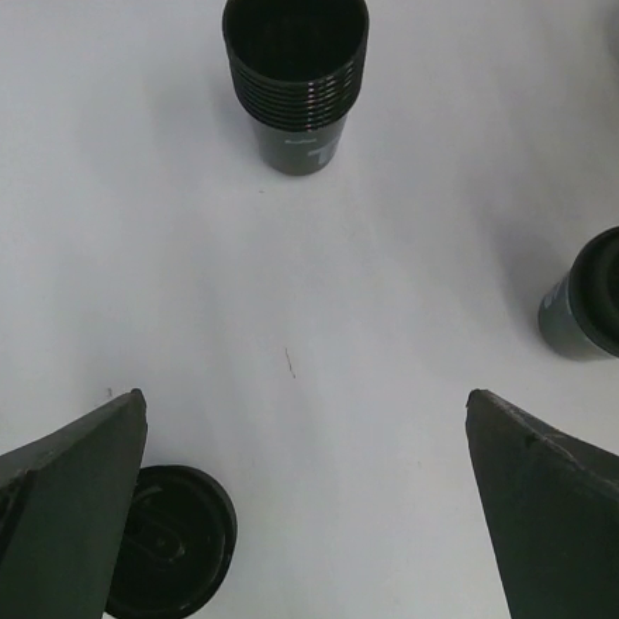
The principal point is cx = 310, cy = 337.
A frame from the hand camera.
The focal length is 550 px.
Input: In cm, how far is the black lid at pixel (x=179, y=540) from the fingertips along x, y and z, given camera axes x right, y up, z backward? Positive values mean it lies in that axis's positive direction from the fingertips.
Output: (-7.9, -10.8, -19.0)
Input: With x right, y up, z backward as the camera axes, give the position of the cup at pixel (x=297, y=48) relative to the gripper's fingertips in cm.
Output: (-0.7, 21.7, -22.7)
